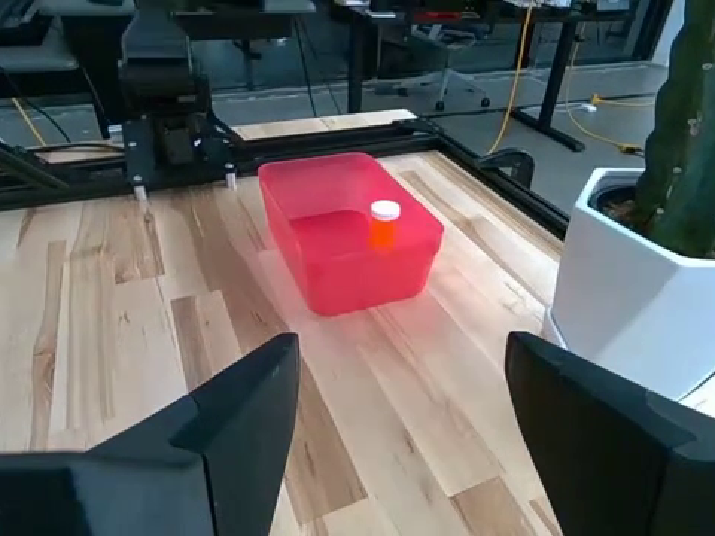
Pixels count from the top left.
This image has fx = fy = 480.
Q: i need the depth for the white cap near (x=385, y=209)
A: Its depth is about 0.44 meters.
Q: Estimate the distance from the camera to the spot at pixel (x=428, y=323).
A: 0.41 meters, roughly.
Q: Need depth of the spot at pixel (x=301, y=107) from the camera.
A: Somewhere near 3.29 meters.
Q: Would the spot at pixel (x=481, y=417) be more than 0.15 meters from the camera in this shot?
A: yes
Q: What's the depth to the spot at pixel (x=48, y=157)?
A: Its depth is about 0.64 meters.
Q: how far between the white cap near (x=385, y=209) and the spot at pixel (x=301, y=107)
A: Looks like 3.06 meters.
